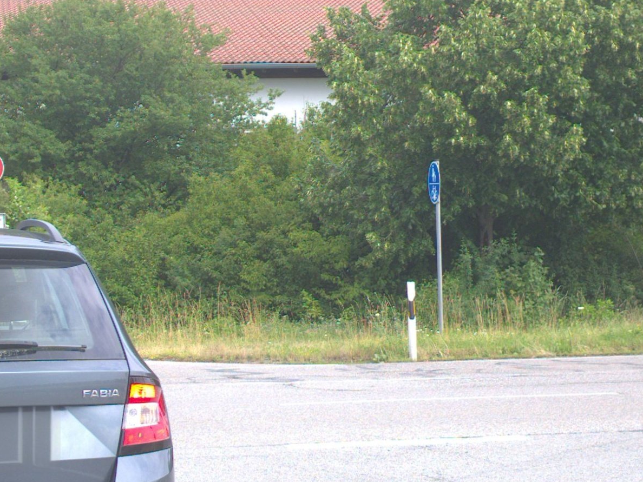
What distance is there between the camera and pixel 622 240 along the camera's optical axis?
37.2m

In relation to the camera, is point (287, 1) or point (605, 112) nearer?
point (605, 112)

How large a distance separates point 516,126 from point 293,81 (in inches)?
635

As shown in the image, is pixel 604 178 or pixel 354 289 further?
pixel 354 289

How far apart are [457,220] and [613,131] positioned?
316 cm

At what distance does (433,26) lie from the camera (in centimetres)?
3378

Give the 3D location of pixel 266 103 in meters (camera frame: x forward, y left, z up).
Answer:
(40.91, 1.23, 3.03)

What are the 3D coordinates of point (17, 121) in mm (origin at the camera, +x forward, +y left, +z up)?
(37786, 6205, 2427)

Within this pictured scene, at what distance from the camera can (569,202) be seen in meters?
33.1

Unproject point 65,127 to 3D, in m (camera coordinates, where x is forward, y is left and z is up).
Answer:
(38.63, 5.33, 2.34)

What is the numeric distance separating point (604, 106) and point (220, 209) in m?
8.31

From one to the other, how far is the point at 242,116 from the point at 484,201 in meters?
9.39

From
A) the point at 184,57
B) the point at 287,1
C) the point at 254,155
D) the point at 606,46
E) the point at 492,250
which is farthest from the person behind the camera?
the point at 287,1

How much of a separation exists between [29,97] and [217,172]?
14.3 feet

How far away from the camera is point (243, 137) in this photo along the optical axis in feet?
133

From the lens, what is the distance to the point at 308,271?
34.3 m

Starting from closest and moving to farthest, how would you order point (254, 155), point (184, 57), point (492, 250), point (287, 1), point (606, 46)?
point (606, 46)
point (492, 250)
point (184, 57)
point (254, 155)
point (287, 1)

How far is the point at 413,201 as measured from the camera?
32922mm

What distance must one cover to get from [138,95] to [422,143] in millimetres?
9449

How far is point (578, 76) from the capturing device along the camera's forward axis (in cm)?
3098

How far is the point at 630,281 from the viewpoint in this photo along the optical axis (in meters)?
36.1

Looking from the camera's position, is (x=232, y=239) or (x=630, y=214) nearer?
(x=630, y=214)

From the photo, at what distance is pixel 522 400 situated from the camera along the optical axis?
16.4m
